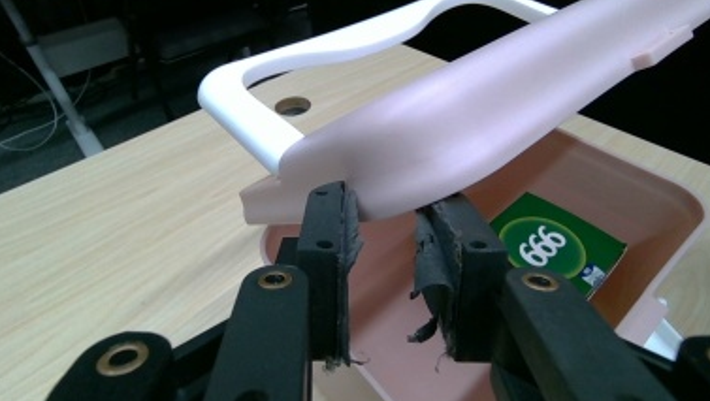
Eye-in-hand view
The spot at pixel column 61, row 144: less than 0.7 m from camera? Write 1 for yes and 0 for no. 0
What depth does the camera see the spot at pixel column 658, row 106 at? 0.84 m
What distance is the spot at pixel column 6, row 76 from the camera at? 1.57 m
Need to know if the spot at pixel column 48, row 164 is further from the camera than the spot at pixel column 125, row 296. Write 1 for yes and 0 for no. 1
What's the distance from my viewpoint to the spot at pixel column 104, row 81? 1.78 m
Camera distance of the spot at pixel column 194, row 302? 0.34 m
